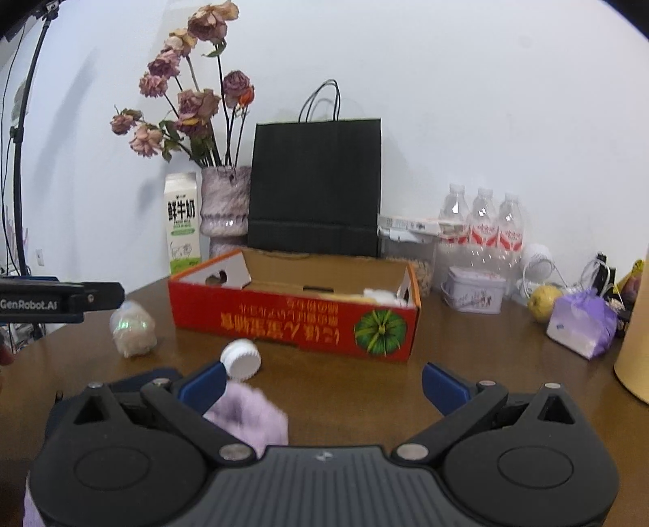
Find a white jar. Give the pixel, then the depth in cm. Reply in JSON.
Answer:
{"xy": [241, 359], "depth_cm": 28.2}

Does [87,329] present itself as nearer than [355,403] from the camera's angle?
No

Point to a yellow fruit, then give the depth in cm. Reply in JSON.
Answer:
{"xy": [544, 302], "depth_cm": 41.8}

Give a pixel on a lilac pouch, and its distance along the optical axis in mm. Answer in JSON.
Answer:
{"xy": [582, 324], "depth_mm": 328}

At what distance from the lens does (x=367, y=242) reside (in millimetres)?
529

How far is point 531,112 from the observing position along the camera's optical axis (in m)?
0.46

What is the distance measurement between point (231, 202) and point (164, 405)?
559mm

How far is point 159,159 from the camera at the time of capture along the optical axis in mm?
705

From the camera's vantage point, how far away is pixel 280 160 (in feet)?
1.74

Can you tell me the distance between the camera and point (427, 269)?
1.742 feet

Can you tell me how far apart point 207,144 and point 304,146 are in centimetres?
20.2

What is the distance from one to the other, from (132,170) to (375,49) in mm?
760

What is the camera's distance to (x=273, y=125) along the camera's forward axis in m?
0.51

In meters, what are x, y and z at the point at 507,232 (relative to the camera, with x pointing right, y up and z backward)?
(0.365, 0.121, -0.519)

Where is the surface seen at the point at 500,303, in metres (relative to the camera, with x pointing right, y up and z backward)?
(0.320, -0.021, -0.486)

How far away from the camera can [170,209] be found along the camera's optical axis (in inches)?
21.56

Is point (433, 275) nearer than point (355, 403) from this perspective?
No

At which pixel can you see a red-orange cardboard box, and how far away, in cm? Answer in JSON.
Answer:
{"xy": [292, 320], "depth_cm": 34.7}

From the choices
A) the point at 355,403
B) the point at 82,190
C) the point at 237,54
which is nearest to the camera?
the point at 355,403

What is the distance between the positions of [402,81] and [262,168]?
0.36 metres

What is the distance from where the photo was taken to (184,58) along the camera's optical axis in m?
0.58

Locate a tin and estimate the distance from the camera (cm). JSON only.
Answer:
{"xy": [475, 290], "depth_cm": 48.3}
